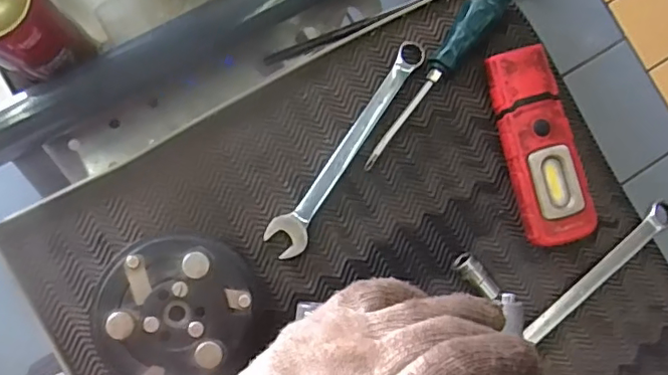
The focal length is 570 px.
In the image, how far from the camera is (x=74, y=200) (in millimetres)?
429

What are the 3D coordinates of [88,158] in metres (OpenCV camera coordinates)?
(-0.222, -0.027, 0.521)

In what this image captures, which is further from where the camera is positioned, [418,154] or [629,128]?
[629,128]

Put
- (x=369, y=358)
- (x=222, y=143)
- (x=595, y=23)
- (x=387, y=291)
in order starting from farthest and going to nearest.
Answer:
(x=595, y=23) → (x=222, y=143) → (x=387, y=291) → (x=369, y=358)

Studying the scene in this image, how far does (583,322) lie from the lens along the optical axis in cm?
47.1

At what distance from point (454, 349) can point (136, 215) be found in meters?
0.290

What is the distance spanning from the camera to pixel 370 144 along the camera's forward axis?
45.4 centimetres

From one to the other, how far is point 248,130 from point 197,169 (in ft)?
0.164

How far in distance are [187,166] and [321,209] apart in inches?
4.34

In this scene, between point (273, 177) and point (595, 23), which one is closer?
point (273, 177)

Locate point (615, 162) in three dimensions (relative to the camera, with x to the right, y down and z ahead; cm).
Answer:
(68.0, -6.1, 134.5)

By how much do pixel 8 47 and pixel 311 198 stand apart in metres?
0.235

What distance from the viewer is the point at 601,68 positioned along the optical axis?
4.351 ft

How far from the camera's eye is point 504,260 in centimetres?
46.9

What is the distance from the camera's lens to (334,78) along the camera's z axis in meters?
0.462

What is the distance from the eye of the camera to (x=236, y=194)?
0.448 meters

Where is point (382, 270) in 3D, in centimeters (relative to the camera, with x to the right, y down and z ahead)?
(3.9, 6.7, 45.6)

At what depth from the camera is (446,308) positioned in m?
0.277

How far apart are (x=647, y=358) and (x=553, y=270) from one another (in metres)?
0.110

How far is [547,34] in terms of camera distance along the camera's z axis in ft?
4.292

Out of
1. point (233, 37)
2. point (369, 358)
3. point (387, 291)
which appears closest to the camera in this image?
point (369, 358)

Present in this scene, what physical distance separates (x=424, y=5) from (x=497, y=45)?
71 millimetres

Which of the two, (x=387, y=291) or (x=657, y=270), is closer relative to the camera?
(x=387, y=291)
